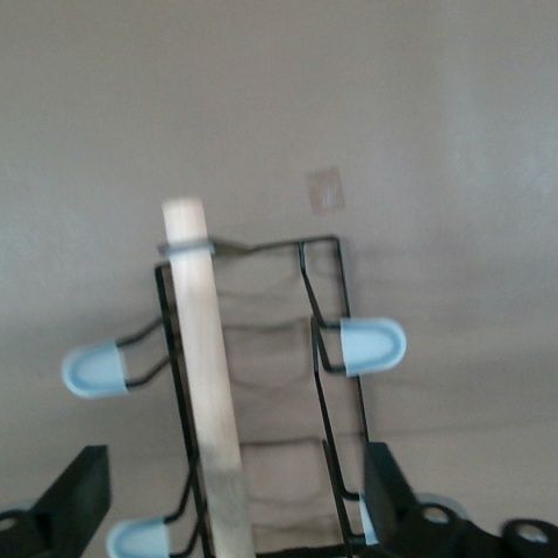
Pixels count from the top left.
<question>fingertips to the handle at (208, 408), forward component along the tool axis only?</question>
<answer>1.2 centimetres</answer>
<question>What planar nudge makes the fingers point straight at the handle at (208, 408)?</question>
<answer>1.2 centimetres to the left and 1.3 centimetres up</answer>
